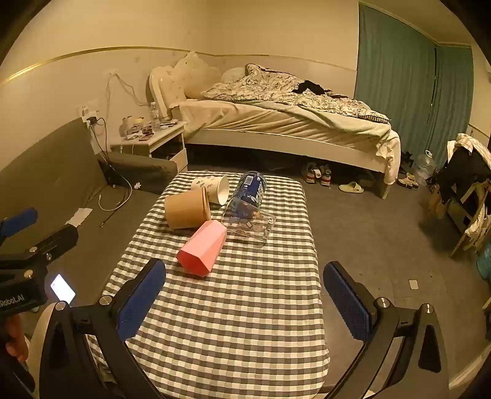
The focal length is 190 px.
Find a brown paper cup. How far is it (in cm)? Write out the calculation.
Location: (186, 209)
Edge pixels: (183, 192), (191, 227)
Span in the image = sqrt((191 - 183)^2 + (227 - 192)^2) = 36 px
Real span: about 7.5 cm
Distance = focal length * real span / span in the image = 190 * 7.5 / 36 = 39.6 cm
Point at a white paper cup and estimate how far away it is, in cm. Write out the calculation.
Location: (217, 187)
Edge pixels: (209, 177), (210, 202)
Span in the image = sqrt((210 - 209)^2 + (202 - 177)^2) = 25 px
Real span: about 5.9 cm
Distance = focal length * real span / span in the image = 190 * 5.9 / 25 = 44.8 cm
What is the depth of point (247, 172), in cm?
47.5
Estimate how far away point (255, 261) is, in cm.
34.7
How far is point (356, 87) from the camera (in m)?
2.048
